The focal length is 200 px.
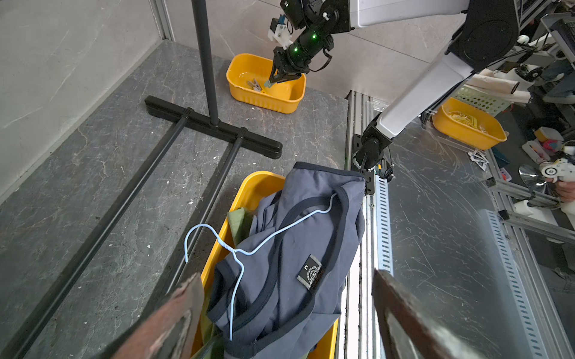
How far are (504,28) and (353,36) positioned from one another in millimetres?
452

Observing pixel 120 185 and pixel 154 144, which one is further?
pixel 154 144

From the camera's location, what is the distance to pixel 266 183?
484mm

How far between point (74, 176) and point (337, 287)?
588mm

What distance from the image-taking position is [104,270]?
1.239ft

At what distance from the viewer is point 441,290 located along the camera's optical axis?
1.602 feet

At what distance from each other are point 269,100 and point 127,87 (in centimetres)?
41.6

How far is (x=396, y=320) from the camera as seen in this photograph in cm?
7.4

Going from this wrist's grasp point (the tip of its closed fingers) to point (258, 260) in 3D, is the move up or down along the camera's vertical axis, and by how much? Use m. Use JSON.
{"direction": "down", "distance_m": 0.082}

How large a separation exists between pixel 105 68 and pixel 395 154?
0.910 m

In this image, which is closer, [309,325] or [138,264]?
[309,325]

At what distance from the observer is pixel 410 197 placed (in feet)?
1.988

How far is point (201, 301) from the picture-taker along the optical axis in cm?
9.6

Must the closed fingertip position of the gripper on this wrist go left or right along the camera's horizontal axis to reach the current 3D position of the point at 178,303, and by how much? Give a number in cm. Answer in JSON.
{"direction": "left", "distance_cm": 4.2}

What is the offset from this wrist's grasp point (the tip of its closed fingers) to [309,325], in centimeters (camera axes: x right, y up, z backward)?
(3.3, -16.4, -20.3)

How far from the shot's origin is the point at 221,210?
1.560ft

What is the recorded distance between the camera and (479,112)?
2.634ft

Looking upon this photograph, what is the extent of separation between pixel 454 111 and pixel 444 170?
0.302 m

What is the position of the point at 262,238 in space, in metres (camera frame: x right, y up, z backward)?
(-0.040, -0.105, -0.334)

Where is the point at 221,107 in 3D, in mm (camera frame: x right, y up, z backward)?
(-204, 187, -627)

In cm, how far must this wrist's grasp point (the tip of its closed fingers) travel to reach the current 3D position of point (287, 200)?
27.0

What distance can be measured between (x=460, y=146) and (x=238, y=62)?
2.844ft

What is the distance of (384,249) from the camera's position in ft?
1.681

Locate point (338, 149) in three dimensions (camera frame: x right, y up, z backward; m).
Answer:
(0.165, 0.066, -0.646)

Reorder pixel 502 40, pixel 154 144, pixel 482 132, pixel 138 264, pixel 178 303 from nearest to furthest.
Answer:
pixel 178 303
pixel 502 40
pixel 138 264
pixel 154 144
pixel 482 132

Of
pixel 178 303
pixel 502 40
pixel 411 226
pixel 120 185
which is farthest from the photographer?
pixel 411 226

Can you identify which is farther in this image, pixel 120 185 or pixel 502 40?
pixel 120 185
